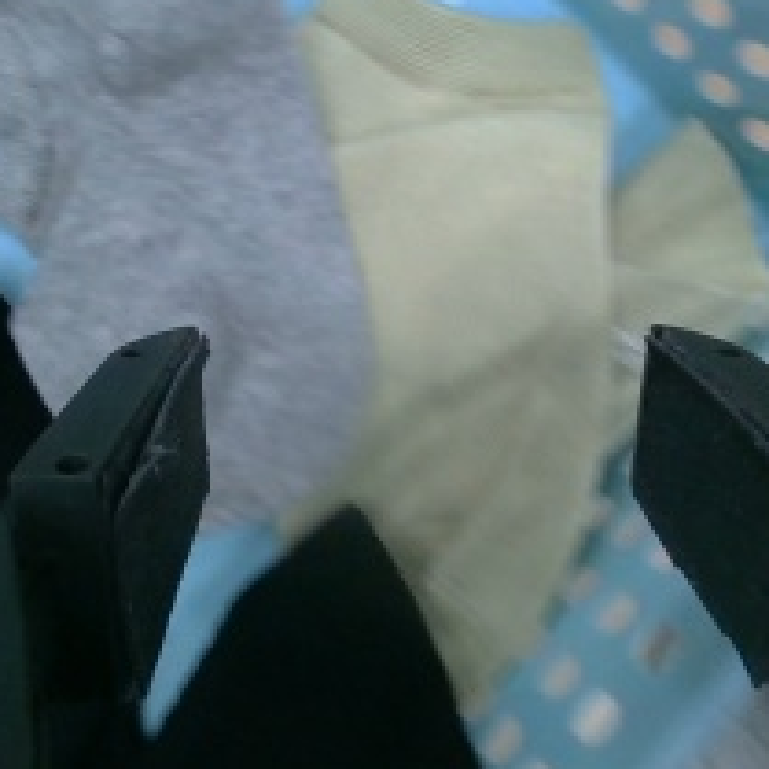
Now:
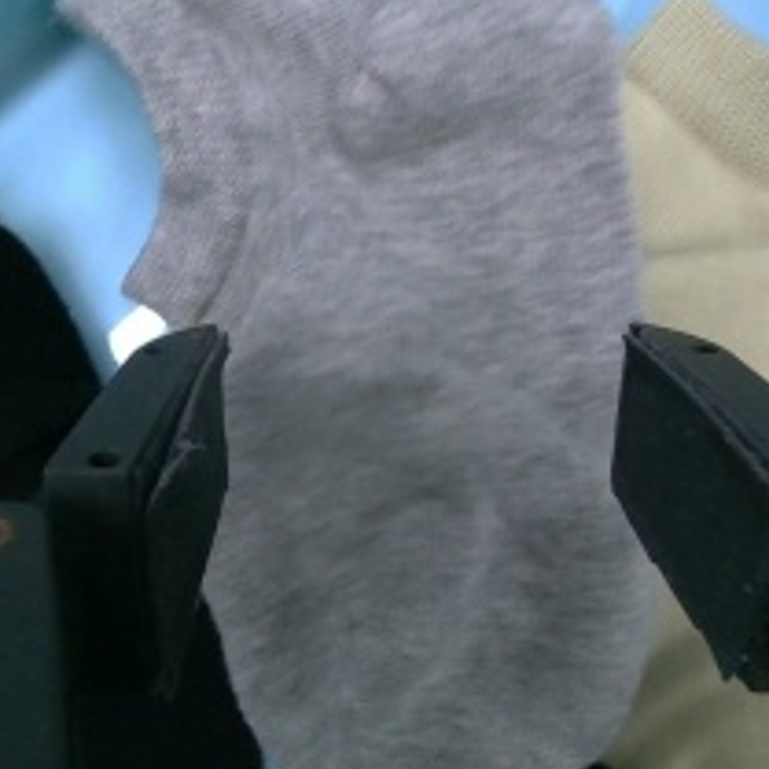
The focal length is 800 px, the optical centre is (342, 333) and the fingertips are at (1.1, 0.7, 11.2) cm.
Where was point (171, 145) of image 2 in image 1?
out of view
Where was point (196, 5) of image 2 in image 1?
out of view
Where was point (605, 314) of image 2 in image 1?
[302, 181]
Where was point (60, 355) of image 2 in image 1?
out of view
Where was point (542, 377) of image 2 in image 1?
[266, 229]
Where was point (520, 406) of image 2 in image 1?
[252, 249]
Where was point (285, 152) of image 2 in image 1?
[70, 95]
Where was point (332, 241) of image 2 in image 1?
[108, 151]
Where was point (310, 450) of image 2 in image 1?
[107, 294]
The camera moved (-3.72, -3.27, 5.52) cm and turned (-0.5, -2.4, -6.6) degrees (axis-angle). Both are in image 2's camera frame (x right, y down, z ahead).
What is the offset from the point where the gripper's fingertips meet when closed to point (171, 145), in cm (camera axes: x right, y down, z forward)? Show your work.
Same point in image 1: out of view, so can't triangulate
Depth by eye ≈ 11.8 cm
Right of the camera = (x − centre x) × depth ÷ focal length = (171 − 342) × 11.8 ÷ 800 = -2.5 cm
Down from the camera = (y − centre y) × depth ÷ focal length = (145 − 333) × 11.8 ÷ 800 = -2.8 cm
From the fingertips = (right, down, depth) − fingertips = (-2.5, -2.8, 11.8) − (1.1, 0.7, 11.2) = (-3.6, -3.5, 0.6) cm
Between the fingers? no
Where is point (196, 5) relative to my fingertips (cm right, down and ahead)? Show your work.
Same point in image 1: out of view, so can't triangulate
Depth by eye ≈ 11.8 cm
Right of the camera = (x − centre x) × depth ÷ focal length = (196 − 342) × 11.8 ÷ 800 = -2.2 cm
Down from the camera = (y − centre y) × depth ÷ focal length = (5 − 333) × 11.8 ÷ 800 = -4.8 cm
From the fingertips = (right, down, depth) − fingertips = (-2.2, -4.8, 11.8) − (1.1, 0.7, 11.2) = (-3.3, -5.5, 0.6) cm
Between the fingers? no
